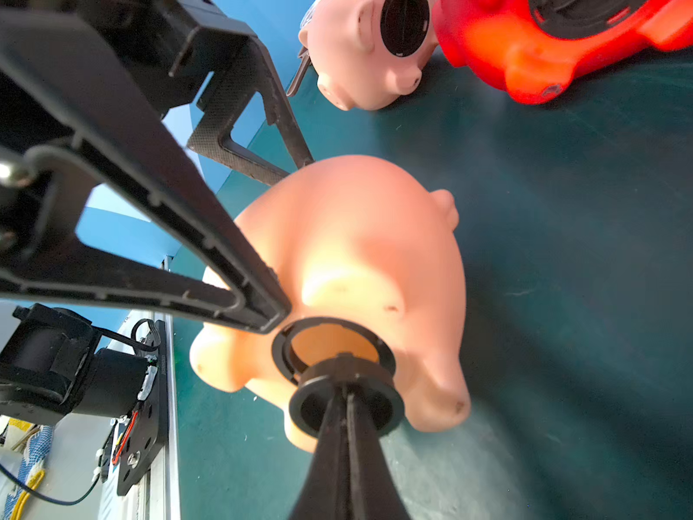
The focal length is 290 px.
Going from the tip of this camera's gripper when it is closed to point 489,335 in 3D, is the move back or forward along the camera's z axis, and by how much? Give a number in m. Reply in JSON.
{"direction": "forward", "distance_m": 0.040}

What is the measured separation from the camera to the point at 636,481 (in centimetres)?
9.4

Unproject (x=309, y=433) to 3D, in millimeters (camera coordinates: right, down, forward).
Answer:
(-12, 52, 96)

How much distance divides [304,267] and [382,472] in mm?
54

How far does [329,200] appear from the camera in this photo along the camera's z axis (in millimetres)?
104

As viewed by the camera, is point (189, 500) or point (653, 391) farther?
point (189, 500)

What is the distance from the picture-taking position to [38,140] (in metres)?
0.057

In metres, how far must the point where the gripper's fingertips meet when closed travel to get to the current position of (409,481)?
0.064

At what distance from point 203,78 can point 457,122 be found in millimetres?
167

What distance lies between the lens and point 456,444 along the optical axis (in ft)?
0.418

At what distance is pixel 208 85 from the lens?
146 mm

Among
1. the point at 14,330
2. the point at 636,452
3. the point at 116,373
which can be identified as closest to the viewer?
the point at 636,452

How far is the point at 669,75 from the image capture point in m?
0.133

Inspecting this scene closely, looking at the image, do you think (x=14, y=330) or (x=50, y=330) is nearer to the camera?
(x=14, y=330)

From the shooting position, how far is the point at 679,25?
0.120m

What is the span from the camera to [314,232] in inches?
3.86

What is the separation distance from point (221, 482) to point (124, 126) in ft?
0.758

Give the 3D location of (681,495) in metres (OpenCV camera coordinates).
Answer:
(0.094, 0.062, 0.088)

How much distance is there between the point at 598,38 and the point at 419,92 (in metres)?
0.140

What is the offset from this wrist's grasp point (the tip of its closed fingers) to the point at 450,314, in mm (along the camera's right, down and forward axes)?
(37, -30, 3)

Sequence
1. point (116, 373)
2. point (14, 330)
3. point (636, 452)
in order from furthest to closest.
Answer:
point (116, 373)
point (14, 330)
point (636, 452)

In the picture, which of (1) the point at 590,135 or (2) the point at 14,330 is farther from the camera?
(2) the point at 14,330

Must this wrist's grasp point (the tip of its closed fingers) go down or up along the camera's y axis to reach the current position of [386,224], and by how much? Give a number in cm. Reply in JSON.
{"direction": "up", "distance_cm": 5.8}

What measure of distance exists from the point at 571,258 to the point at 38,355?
1.369ft

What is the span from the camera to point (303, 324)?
0.096m

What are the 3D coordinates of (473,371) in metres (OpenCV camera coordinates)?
(0.057, 0.046, 0.135)

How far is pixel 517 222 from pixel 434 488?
12.1 cm
